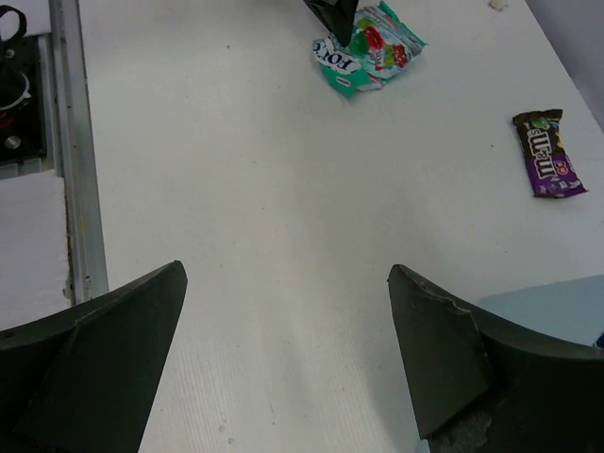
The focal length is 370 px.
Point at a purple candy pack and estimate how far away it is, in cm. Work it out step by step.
Pixel: (552, 176)
Endpoints: (535, 111), (562, 198)
Span in pixels = √((562 − 535)² + (198 − 111)²) = 91 px
Real span ≈ 12.7 cm
Distance = focal length × real span ÷ span in pixels = 370 × 12.7 ÷ 91 = 51.6 cm
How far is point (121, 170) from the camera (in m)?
0.481
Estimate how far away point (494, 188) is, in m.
0.492
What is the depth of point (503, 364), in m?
0.068
